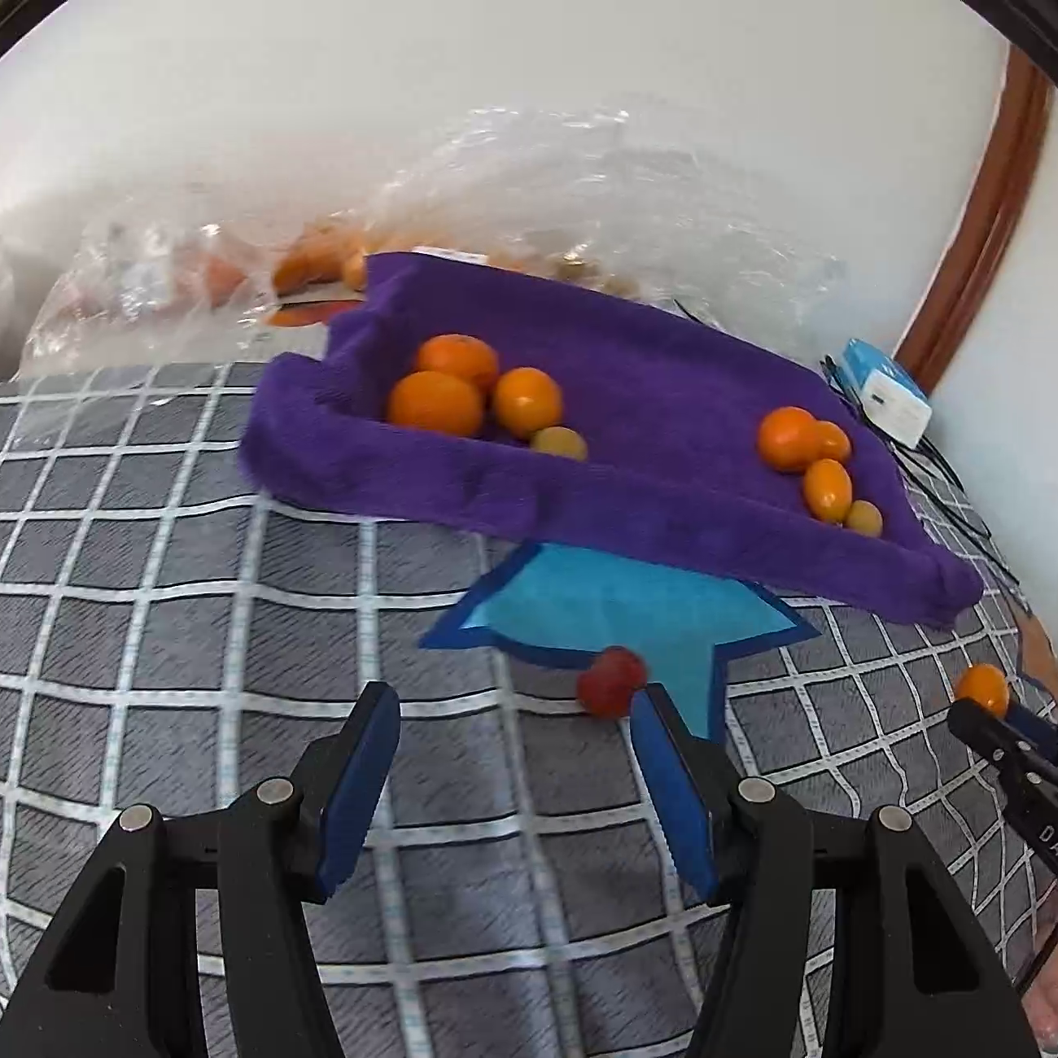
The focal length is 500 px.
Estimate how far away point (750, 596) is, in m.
0.21
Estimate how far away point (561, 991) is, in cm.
9.4
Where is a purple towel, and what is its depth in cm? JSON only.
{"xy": [666, 398], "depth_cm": 29.5}
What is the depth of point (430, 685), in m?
0.15
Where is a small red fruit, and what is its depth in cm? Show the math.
Location: (606, 688)
Edges: (592, 714), (630, 650)
Span in the image = √((630 - 592)² + (714 - 650)²) = 74 px
Physical span ≈ 2.3 cm
Distance = focal length × physical span / span in the image = 500 × 2.3 / 74 = 15.5 cm
